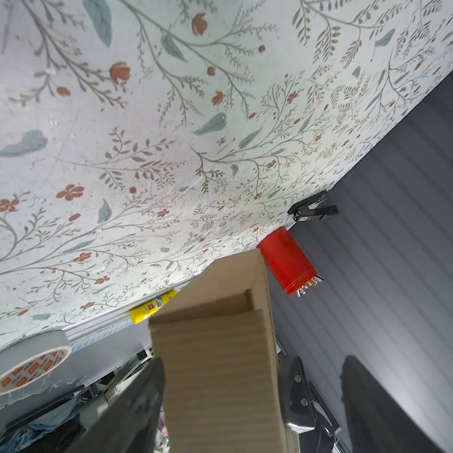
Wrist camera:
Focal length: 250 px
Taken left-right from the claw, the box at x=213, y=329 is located 1.7 cm to the left.
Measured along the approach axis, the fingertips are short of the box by 1.8 cm.
